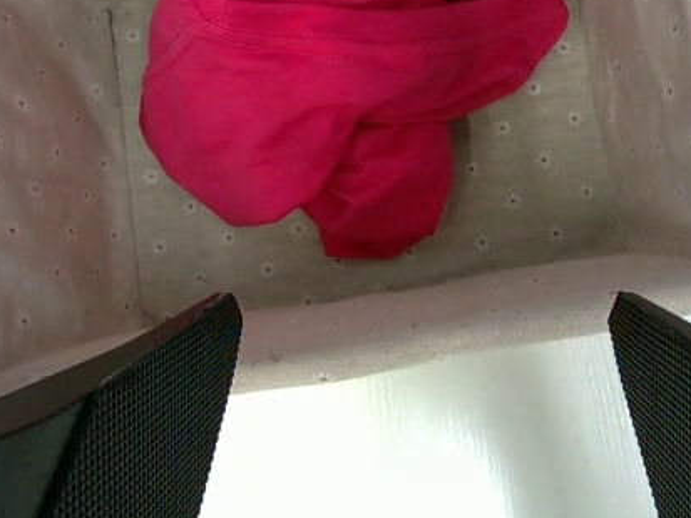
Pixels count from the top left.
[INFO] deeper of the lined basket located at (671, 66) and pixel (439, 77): pixel (439, 77)
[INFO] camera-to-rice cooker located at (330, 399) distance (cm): Can't see any rice cooker.
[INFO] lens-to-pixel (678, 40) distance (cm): 25.3
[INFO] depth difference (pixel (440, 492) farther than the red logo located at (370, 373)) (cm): Red logo not found.
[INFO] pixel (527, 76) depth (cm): 39.3
